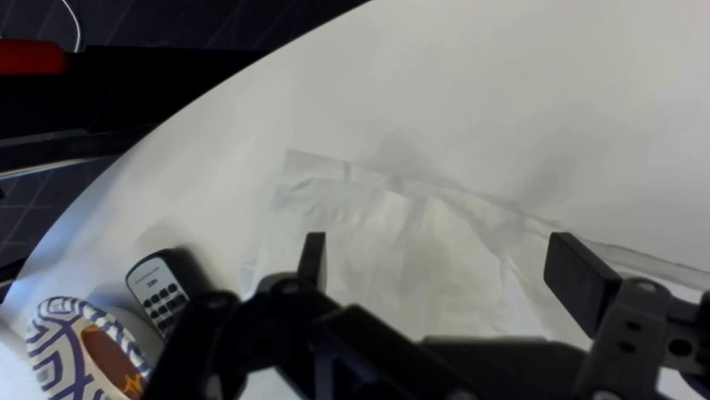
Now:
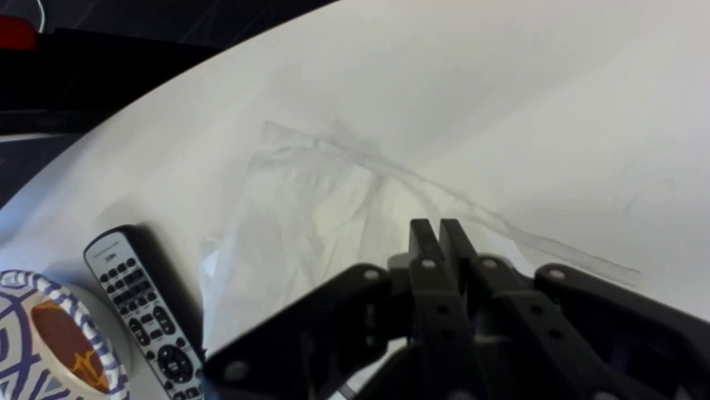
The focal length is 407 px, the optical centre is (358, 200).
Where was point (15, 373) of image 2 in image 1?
[71, 394]
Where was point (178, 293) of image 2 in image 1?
hidden
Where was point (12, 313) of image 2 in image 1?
[63, 336]
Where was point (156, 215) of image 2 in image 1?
[195, 237]
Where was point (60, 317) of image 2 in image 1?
[108, 341]
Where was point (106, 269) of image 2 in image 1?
[149, 295]
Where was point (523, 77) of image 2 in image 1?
[602, 71]
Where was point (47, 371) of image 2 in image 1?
[101, 391]
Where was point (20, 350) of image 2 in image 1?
[74, 372]
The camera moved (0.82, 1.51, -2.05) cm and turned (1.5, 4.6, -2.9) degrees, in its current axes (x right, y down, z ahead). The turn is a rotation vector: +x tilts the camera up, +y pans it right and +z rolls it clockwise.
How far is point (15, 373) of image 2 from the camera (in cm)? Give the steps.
In image 1: (71, 394)
Lens distortion: small
Without the rotation = (71, 394) rotated by (-1.5, -4.6, 2.9) degrees = (4, 404)
Shift in y = 404 − 373 = 31 px
Pixels from centre = 404 − 200 = 204 px
Depth = (focal length × move down − pixels from centre × move ahead) ÷ shift = (407 × 1.51 − 204 × (-2.05)) ÷ 31 = (614.57 − (-418.2)) ÷ 31 = 1032.77 ÷ 31 = 33.3 cm
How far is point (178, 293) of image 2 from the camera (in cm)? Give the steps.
In image 1: hidden, so can't triangulate
Depth by eye ≈ 27.6 cm
